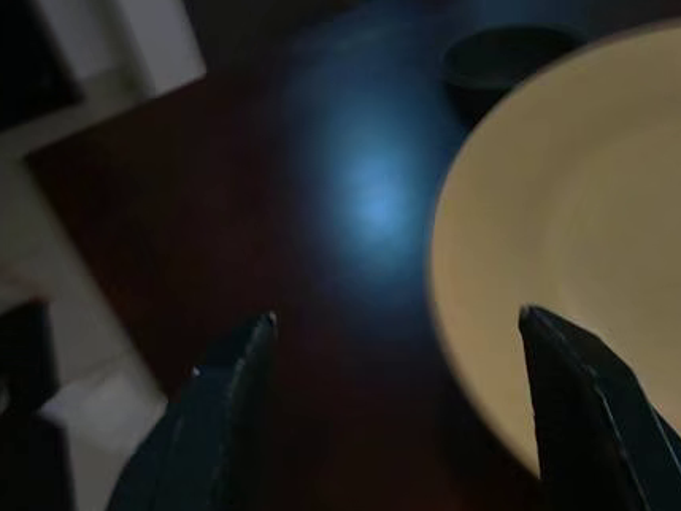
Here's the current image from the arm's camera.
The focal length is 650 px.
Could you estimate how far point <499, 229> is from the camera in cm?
24.5 centimetres
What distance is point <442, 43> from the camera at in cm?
54.2 centimetres
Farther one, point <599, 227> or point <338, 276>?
point <338, 276>
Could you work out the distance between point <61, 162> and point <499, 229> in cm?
39.3 centimetres
